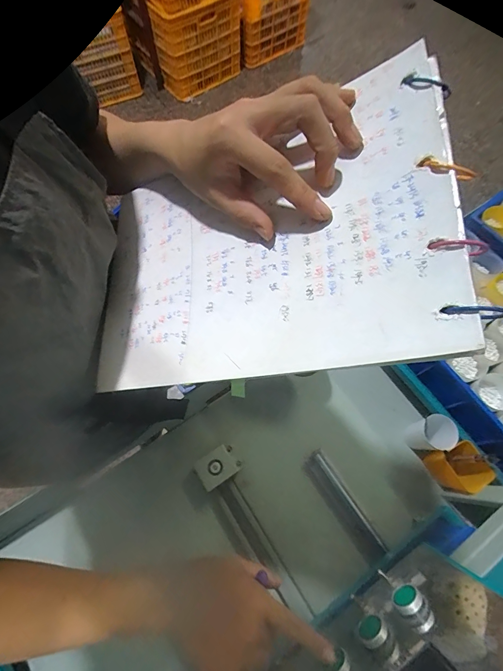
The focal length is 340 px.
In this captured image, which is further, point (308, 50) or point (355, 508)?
point (308, 50)

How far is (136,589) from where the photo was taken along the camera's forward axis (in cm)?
28.9

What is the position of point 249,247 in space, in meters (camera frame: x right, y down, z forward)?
(-0.001, -0.066, 0.253)

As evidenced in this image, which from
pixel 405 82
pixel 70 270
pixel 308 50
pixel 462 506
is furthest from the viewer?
pixel 308 50

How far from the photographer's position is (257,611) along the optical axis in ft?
0.999

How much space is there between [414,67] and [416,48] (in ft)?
0.054

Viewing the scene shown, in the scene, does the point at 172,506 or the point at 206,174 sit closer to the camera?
the point at 206,174

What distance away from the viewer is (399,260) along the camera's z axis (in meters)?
0.189

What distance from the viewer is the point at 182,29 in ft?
4.914

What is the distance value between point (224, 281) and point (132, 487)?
57.4 centimetres

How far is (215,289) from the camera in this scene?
0.260m

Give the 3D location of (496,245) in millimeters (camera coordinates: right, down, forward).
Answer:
(503, -184, 689)

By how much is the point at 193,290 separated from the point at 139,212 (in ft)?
0.408

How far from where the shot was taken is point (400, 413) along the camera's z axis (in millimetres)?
705

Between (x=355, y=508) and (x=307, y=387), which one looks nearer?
(x=355, y=508)

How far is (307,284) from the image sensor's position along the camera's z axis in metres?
0.220

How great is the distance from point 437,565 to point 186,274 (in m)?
0.383

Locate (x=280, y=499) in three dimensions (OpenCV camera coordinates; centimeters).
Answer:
(5.8, 33.1, 67.9)

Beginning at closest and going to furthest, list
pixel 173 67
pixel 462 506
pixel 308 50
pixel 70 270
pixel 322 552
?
pixel 70 270 → pixel 462 506 → pixel 322 552 → pixel 173 67 → pixel 308 50

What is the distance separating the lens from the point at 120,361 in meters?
0.294

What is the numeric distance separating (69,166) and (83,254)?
0.203 ft

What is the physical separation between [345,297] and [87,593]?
0.321 meters

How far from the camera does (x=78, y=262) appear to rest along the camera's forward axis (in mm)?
250
